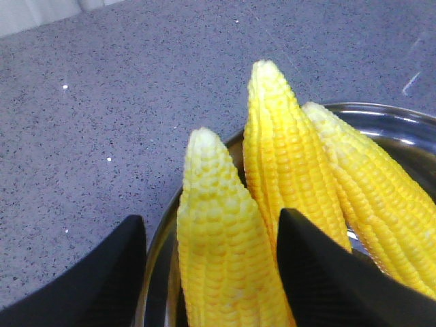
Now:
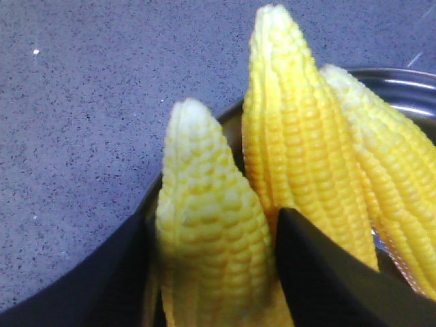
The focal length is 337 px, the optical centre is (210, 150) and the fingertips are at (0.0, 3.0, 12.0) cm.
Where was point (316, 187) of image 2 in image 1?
[301, 195]
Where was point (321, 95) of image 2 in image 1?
[302, 126]
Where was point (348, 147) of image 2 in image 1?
[324, 165]
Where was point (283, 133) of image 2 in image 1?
[274, 155]
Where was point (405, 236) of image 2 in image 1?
[377, 237]
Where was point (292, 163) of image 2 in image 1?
[282, 177]
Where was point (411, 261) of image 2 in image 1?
[384, 258]
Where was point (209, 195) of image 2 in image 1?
[214, 201]
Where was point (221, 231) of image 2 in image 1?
[222, 228]
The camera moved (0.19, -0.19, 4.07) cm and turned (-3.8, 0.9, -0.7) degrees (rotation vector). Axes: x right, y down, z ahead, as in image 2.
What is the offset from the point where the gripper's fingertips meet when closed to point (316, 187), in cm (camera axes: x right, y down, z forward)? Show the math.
Same point in image 1: (301, 195)
Lens distortion: small
Corrected for the turn = (301, 195) rotated by (3.8, -0.9, 0.7) degrees = (294, 173)
Shift in x = 294 - 316 = -22 px
Pixels from centre = 294 - 210 = 84 px
Depth = (focal length × move right - pixels from centre × move ahead) / shift = (337 × 0.19 - 84 × 4.07) / (-22) = (64.03 - 341.88) / (-22) = -277.85 / (-22) = 12.6 cm
Right of the camera = (x - centre x) × depth / focal length = (316 - 210) × 12.6 / 337 = 4.0 cm
Down from the camera = (y - centre y) × depth / focal length = (187 - 150) × 12.6 / 337 = 1.4 cm
From the fingertips = (right, down, depth) - fingertips = (4.0, 1.4, 12.6) - (0.0, 3.0, 12.0) = (4.0, -1.6, 0.6) cm
Is that point where the fingertips would close? maybe
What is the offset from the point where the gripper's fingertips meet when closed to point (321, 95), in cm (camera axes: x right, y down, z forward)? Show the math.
Same point in image 1: (302, 126)
Lens distortion: small
Corrected for the turn = (302, 126) rotated by (3.8, -0.9, 0.7) degrees = (297, 105)
Shift in x = 297 - 321 = -24 px
Pixels from centre = 297 - 210 = 87 px
Depth = (focal length × move right - pixels from centre × move ahead) / shift = (337 × 0.19 - 87 × 4.07) / (-24) = (64.03 - 354.09) / (-24) = -290.06 / (-24) = 12.1 cm
Right of the camera = (x - centre x) × depth / focal length = (321 - 210) × 12.1 / 337 = 4.0 cm
Down from the camera = (y - centre y) × depth / focal length = (95 - 150) × 12.1 / 337 = -2.0 cm
From the fingertips = (right, down, depth) - fingertips = (4.0, -2.0, 12.1) - (0.0, 3.0, 12.0) = (4.0, -5.0, 0.1) cm
Is that point where the fingertips would close? no
